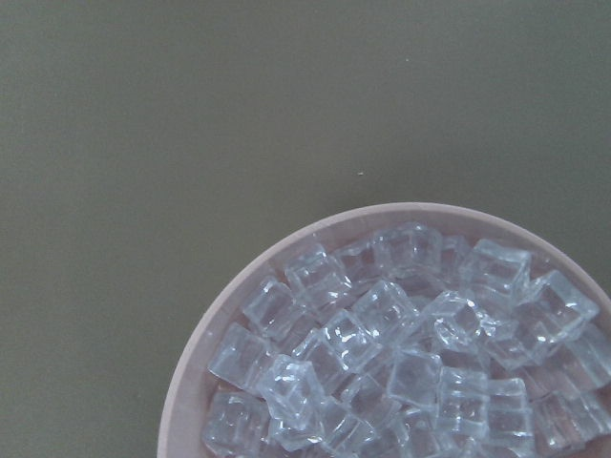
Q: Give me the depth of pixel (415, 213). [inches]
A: 7.2 inches
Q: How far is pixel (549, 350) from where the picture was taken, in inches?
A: 7.8 inches
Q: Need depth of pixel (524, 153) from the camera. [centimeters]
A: 28.2 centimeters
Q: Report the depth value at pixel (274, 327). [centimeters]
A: 20.8 centimeters
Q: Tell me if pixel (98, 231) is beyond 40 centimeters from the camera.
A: no
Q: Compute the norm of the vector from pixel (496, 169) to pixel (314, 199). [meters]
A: 0.117 meters
